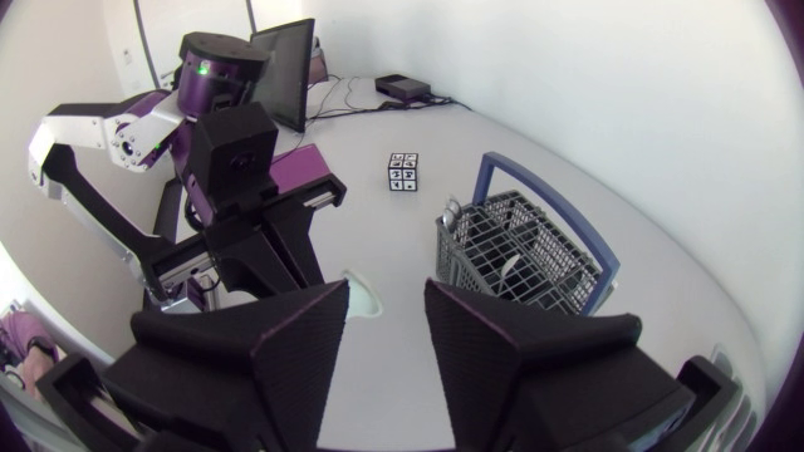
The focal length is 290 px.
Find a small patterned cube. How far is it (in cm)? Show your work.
Position in the image: (405, 171)
Endpoints: (402, 153), (402, 191)
Size in the image = 191 − 153 = 38 px
Real size ≈ 8.2 cm
Depth = focal length × real size / size in the image = 290 × 8.2 / 38 = 62.6 cm
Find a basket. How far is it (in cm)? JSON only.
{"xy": [553, 256], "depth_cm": 31.2}
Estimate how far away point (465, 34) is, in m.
0.796
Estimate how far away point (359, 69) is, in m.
1.583
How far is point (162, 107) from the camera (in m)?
0.160
